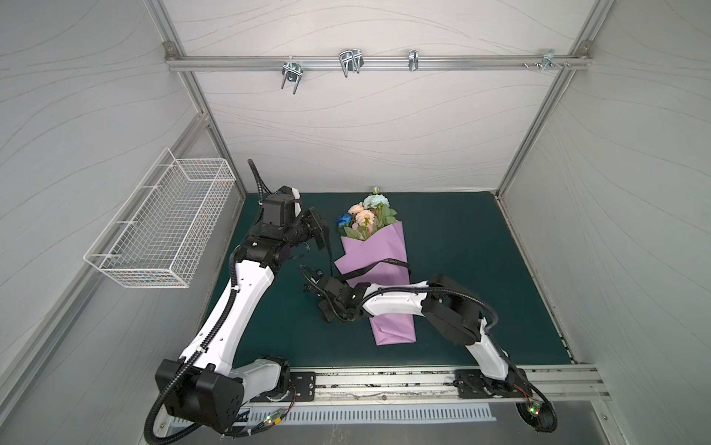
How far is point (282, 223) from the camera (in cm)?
56.6
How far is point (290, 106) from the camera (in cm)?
95.0
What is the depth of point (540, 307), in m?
0.915
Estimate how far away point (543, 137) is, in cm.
101.3
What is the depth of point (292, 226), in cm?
62.2
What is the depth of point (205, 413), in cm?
39.2
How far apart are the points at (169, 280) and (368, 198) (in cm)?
73.5
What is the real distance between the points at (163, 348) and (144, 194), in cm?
43.2
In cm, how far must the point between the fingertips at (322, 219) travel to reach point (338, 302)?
23.1
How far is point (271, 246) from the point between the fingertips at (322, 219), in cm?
26.7
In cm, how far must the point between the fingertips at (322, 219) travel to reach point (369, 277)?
30.4
